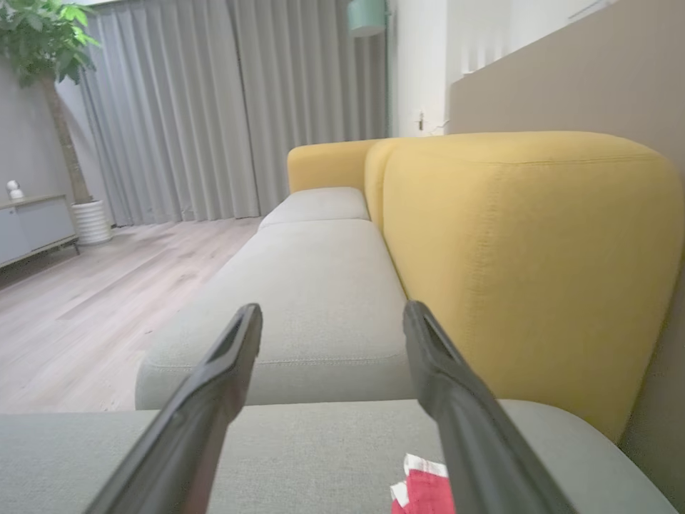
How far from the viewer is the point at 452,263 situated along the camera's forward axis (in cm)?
57.1

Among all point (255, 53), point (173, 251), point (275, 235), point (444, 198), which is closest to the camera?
point (444, 198)

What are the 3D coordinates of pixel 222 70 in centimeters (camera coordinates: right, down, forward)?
(-115.6, -179.9, 346.9)

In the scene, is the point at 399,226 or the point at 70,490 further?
the point at 399,226

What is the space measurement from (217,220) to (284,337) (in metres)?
3.362

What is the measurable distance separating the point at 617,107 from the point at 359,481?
745mm

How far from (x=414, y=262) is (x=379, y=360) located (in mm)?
294

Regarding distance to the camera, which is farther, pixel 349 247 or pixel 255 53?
pixel 255 53

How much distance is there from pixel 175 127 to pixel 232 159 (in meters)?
0.651

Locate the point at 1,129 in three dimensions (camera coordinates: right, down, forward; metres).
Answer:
(-2.610, -0.986, 2.570)

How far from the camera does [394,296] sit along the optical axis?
83.4 centimetres

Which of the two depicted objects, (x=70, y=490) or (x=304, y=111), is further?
(x=304, y=111)

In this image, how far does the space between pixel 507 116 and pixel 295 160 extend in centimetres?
201.6

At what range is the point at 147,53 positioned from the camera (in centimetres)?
342.0

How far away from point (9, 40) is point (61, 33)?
0.359 meters

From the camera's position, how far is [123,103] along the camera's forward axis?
354.2 cm

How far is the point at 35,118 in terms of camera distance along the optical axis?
289.0 centimetres

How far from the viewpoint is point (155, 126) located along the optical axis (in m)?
3.606

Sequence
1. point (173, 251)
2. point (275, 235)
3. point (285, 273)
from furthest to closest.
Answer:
point (173, 251), point (275, 235), point (285, 273)

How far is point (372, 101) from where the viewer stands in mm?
3582

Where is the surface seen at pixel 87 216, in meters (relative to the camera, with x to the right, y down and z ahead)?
(-2.255, -0.361, 3.020)

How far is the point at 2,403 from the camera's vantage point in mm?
1028

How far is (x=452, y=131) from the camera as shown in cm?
167.1
